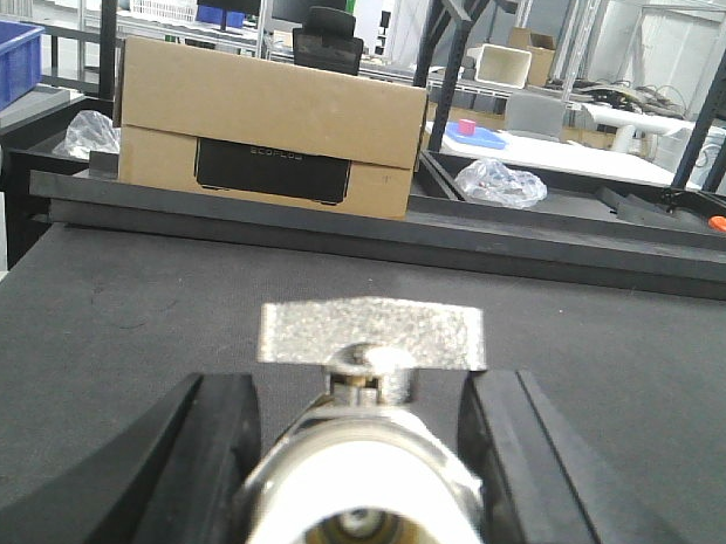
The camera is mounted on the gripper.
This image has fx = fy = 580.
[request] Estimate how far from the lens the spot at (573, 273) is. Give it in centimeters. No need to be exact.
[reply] 105 cm
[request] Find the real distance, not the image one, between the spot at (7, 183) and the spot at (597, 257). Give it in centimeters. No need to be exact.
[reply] 112 cm
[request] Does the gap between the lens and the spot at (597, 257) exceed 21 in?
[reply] Yes
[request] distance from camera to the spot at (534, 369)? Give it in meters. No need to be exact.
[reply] 0.77 m
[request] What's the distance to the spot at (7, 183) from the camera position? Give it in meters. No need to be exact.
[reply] 1.12 m
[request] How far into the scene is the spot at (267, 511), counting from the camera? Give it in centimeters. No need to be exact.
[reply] 9 cm
